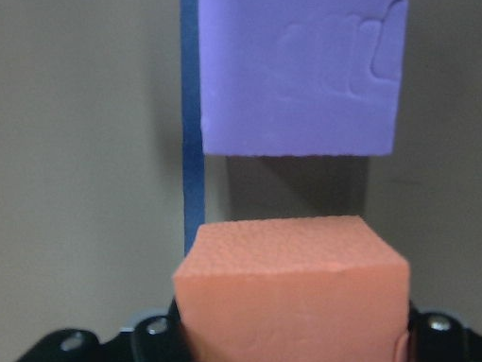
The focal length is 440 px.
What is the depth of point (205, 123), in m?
0.126
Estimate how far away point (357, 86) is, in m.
0.122
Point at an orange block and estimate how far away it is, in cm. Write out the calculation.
Pixel: (294, 304)
Edges: (180, 310), (407, 310)
Apparent size = 407 − 180 = 227 px
Real size ≈ 5.9 cm
Depth = focal length × real size ÷ apparent size = 440 × 5.9 ÷ 227 = 11.4 cm
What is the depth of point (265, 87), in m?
0.122
